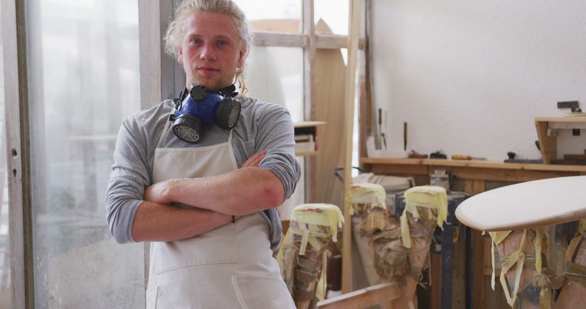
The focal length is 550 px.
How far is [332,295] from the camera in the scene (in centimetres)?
475

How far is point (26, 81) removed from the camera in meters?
3.06

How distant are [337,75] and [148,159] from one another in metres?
3.67

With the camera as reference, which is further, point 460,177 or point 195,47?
point 460,177

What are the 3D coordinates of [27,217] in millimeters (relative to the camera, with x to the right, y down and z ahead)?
(-1467, 346, 3037)

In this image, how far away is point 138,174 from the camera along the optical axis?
169 cm

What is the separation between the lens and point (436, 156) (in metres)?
4.93

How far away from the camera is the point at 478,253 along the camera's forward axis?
460cm

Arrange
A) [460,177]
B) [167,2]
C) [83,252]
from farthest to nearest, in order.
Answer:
1. [460,177]
2. [83,252]
3. [167,2]

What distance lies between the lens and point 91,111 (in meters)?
2.78

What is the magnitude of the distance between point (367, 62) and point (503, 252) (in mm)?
3528

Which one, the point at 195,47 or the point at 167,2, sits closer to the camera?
the point at 195,47

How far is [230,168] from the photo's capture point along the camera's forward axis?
171 centimetres

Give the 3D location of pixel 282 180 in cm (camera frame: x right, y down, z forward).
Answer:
(-3, 8, 161)

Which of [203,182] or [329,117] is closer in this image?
[203,182]

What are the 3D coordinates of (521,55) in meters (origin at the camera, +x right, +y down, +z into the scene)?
(1.88, -0.82, 4.52)

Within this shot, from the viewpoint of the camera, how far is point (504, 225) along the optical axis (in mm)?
1771

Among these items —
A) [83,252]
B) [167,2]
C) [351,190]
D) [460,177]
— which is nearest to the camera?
[167,2]

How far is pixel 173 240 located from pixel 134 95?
1099mm

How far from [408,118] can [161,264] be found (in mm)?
3894

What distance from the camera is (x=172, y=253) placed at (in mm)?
1659

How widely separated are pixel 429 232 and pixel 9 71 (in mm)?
2572

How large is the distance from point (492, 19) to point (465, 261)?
2053mm
